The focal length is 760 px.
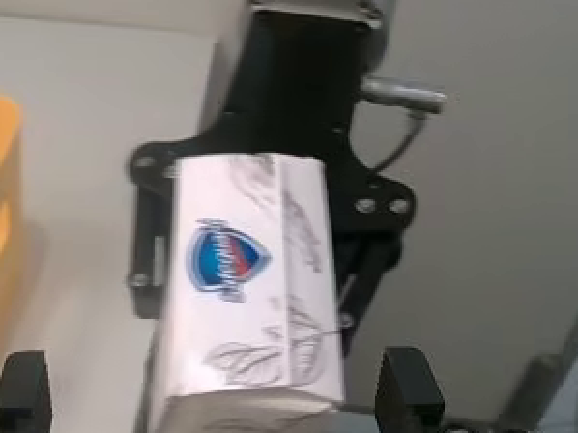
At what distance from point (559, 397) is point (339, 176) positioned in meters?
1.422

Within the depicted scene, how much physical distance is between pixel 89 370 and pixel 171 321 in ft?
1.073

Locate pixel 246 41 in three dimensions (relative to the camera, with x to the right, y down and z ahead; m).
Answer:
(-0.016, -0.062, 0.279)

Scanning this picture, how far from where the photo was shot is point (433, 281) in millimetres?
1108

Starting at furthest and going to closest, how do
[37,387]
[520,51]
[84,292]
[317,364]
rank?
[520,51] > [84,292] > [37,387] > [317,364]

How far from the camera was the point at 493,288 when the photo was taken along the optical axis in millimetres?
1121

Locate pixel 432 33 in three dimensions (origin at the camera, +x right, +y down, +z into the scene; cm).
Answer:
(15.3, -19.7, 87.8)

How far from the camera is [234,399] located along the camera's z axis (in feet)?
0.449

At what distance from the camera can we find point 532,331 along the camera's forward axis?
1.183m

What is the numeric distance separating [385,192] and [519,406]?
1163 millimetres

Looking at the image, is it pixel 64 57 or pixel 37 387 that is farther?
pixel 64 57

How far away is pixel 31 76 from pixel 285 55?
0.536 metres

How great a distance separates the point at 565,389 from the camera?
1530 millimetres

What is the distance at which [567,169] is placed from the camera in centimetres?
99.5

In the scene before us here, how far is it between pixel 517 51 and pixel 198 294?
81.7 centimetres

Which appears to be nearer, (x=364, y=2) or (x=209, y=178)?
(x=209, y=178)

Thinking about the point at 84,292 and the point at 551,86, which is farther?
the point at 551,86

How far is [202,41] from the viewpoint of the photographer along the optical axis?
83.0 centimetres

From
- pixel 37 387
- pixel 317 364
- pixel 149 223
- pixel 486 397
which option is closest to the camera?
pixel 317 364

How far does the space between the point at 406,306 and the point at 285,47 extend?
35.56 inches

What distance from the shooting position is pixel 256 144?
0.775ft

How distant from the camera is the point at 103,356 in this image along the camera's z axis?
1.513 ft

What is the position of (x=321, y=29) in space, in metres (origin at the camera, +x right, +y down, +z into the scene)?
(0.011, -0.066, 0.282)
